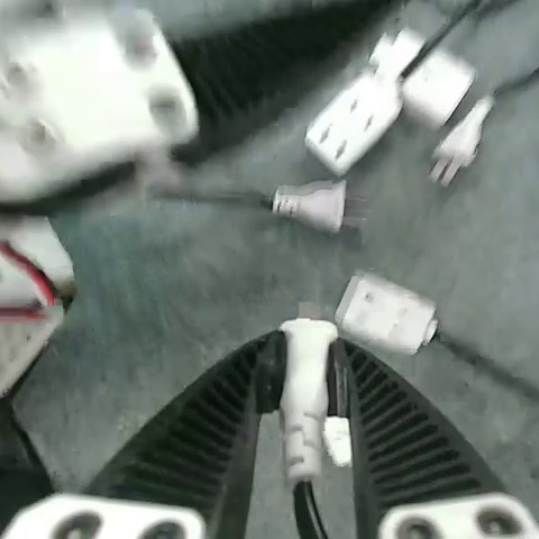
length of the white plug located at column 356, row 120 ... 65 mm
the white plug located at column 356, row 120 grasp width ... 34 mm
